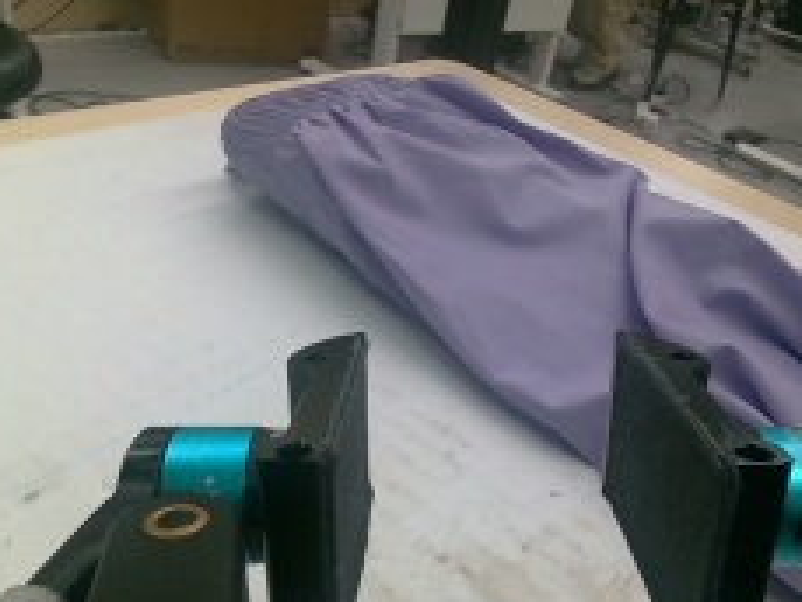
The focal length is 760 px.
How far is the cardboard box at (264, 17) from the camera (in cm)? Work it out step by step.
True size ≈ 55.5 cm
Edges: (148, 17), (327, 17)
Apparent size = 327 − 148 = 179 px
Depth = focal length × true size / apparent size = 760 × 55.5 / 179 = 235.6 cm
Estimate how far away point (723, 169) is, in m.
2.453
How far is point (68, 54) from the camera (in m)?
2.216
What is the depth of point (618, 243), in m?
0.334
